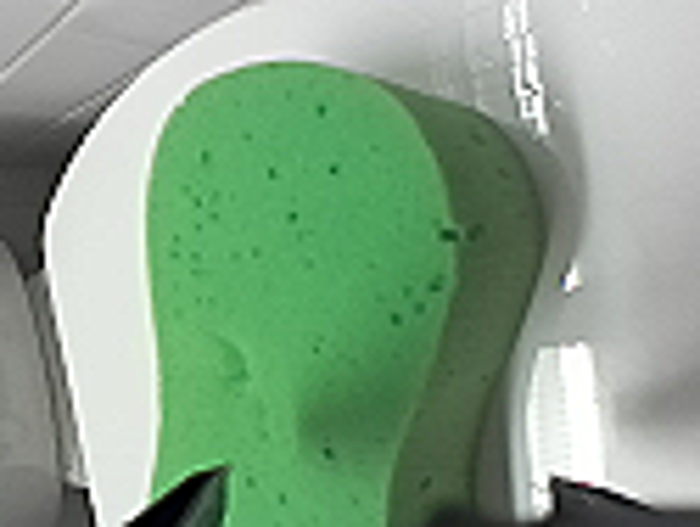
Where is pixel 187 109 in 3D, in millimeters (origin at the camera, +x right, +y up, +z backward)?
(-50, 47, -146)

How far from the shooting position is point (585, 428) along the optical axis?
5.96 inches

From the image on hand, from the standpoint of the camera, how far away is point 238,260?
0.468 feet

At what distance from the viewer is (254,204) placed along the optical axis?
13.7cm

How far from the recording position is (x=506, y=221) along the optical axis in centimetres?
12.8

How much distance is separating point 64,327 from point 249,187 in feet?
0.929

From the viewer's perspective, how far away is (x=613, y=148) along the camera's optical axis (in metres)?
0.141

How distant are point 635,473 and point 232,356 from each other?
0.393 feet

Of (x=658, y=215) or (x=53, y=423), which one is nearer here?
(x=658, y=215)

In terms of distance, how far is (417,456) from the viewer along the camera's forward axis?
0.432ft

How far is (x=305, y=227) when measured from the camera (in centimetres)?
12.7

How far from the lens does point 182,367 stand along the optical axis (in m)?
0.163

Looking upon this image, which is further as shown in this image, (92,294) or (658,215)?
(92,294)

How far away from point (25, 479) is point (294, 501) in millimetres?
393

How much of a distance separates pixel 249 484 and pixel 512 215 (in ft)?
0.364

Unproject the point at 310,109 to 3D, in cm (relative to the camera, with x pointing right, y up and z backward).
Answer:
(-1.0, 3.9, -12.3)

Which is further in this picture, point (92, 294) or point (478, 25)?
point (92, 294)

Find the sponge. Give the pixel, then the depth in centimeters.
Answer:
(299, 283), 13.1 centimeters

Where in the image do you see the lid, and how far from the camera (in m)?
[103, 283], 0.306 m
